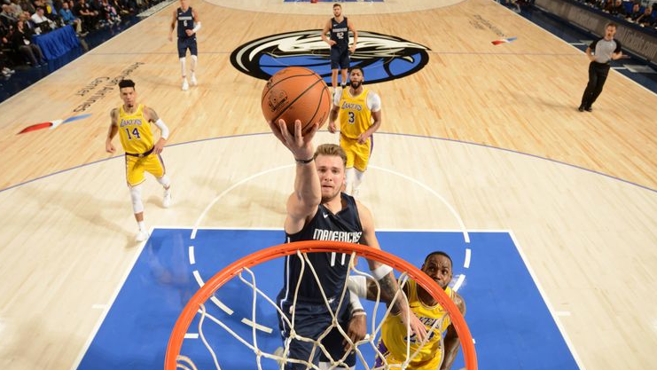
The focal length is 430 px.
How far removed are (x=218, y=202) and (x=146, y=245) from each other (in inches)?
44.3

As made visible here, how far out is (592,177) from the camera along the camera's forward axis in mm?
6563

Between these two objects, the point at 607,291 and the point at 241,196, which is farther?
the point at 241,196

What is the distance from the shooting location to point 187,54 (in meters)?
11.8

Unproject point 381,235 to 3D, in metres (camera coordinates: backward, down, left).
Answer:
(-5.34, 0.63, -0.66)

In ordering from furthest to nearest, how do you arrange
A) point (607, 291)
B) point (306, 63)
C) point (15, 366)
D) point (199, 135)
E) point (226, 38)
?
point (226, 38) → point (306, 63) → point (199, 135) → point (607, 291) → point (15, 366)

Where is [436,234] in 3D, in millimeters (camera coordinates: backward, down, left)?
(-5362, 621, -1354)

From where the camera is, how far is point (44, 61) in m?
11.5

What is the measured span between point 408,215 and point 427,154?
178cm

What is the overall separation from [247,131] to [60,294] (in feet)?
13.7

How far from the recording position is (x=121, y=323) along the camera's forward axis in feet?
13.9

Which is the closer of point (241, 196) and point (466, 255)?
point (466, 255)

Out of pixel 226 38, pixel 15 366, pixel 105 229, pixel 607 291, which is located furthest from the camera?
pixel 226 38

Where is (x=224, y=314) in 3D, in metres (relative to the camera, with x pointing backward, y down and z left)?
(-4.33, 1.30, 1.04)

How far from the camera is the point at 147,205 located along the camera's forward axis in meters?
5.96

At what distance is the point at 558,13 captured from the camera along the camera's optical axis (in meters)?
16.8

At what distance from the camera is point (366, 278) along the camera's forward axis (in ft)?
13.2

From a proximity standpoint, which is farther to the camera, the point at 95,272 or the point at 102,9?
the point at 102,9

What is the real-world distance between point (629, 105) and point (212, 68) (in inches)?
383

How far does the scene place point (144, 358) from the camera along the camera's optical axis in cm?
392

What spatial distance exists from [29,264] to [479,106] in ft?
26.9

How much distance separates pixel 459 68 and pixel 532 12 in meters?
8.86

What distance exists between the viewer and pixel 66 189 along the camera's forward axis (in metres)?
6.33
